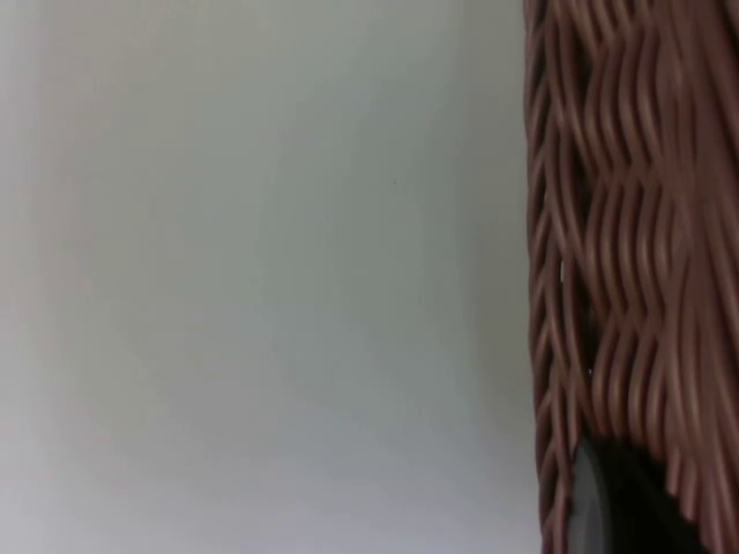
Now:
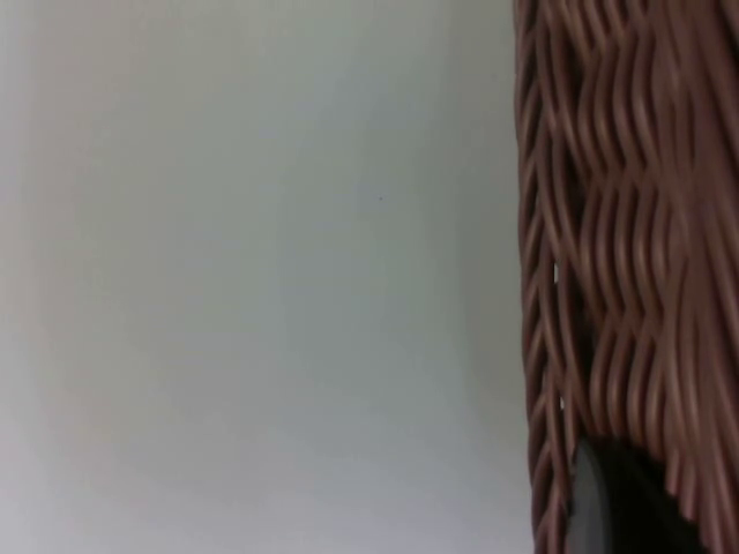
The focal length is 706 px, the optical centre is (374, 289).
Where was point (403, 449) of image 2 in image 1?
[416, 433]
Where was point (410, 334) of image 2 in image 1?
[423, 318]
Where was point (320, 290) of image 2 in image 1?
[333, 273]
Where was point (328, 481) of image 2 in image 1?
[341, 464]
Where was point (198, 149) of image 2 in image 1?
[211, 130]
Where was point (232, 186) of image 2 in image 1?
[246, 168]
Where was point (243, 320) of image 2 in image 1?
[256, 302]
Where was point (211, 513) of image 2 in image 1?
[225, 494]
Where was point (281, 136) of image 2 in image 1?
[294, 118]
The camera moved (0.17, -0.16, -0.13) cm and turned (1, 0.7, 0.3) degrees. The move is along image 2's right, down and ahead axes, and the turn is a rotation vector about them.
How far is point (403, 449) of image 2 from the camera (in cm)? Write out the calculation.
Match in image 1: (416, 433)
Lens distortion: small
With the camera's turn undone = (416, 433) rotated by (-1, -0.7, -0.3) degrees = (408, 446)
Disparity in x = 408 − 403 = 5 px, too small to triangulate
Depth by eye ≈ 29.5 cm
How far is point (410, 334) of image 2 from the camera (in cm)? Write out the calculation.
Match in image 1: (423, 318)
Lens distortion: small
With the camera's turn undone = (423, 318) rotated by (-1, -0.7, -0.3) degrees = (415, 330)
Disparity in x = 415 − 410 = 5 px, too small to triangulate
Depth by eye ≈ 30.0 cm
